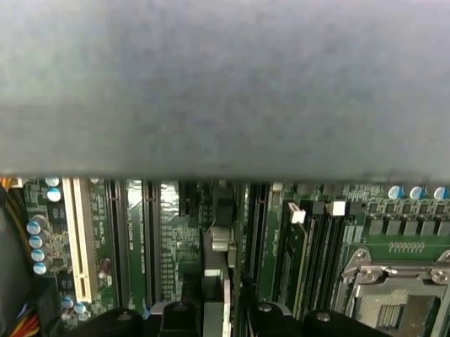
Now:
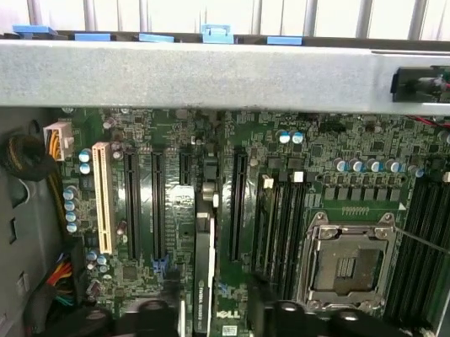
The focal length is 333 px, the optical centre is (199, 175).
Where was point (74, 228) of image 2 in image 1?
[43, 269]
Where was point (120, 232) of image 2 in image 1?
[101, 274]
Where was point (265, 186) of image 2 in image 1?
[294, 220]
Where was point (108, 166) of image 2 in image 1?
[84, 192]
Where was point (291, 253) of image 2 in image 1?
[323, 299]
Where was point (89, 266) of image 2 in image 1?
[64, 316]
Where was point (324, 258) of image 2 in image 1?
[363, 305]
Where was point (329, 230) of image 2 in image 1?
[373, 272]
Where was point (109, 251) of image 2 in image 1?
[89, 299]
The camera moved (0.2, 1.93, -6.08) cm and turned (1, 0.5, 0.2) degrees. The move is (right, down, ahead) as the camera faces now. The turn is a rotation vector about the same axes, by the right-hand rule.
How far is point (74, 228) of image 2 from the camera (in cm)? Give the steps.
In image 1: (43, 269)
Lens distortion: small
With the camera's turn undone = (43, 269) rotated by (-1, -0.5, -0.2) degrees = (39, 276)
Shift in y = 276 - 228 = 48 px
Pixels from centre = 276 - 175 = 101 px
Depth = (focal length · move down - pixels from centre · move ahead) / shift = (333 · 1.93 - 101 · (-6.08)) / 48 = (642.69 - (-614.08)) / 48 = 1256.77 / 48 = 26.2 cm
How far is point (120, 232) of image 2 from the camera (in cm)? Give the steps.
In image 1: (101, 274)
Lens distortion: small
With the camera's turn undone = (101, 274) rotated by (-1, -0.5, -0.2) degrees = (98, 281)
Shift in y = 281 - 232 = 49 px
Pixels from centre = 281 - 175 = 106 px
Depth = (focal length · move down - pixels from centre · move ahead) / shift = (333 · 1.93 - 106 · (-6.08)) / 49 = (642.69 - (-644.48)) / 49 = 1287.17 / 49 = 26.3 cm
